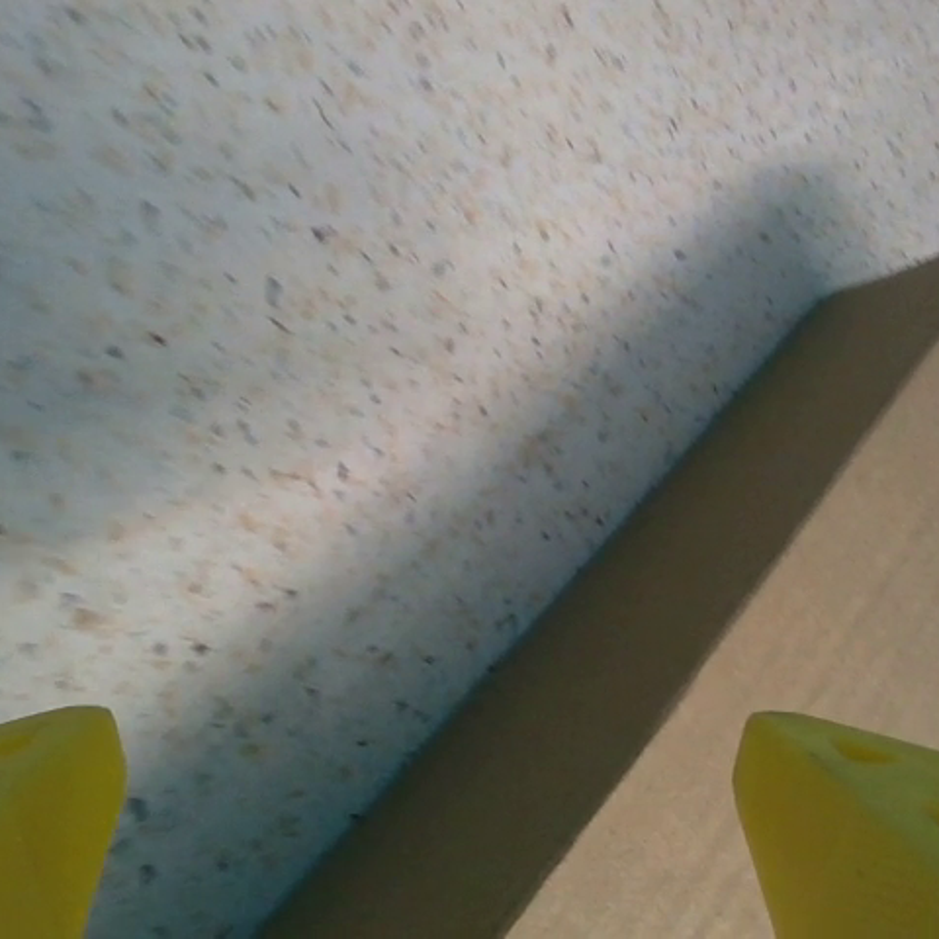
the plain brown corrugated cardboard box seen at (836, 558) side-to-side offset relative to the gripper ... 0.08 m right
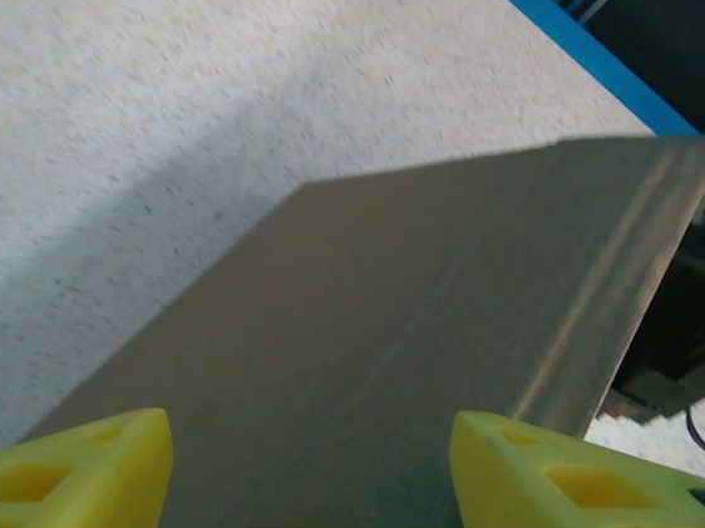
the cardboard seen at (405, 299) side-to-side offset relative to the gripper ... 0.03 m right
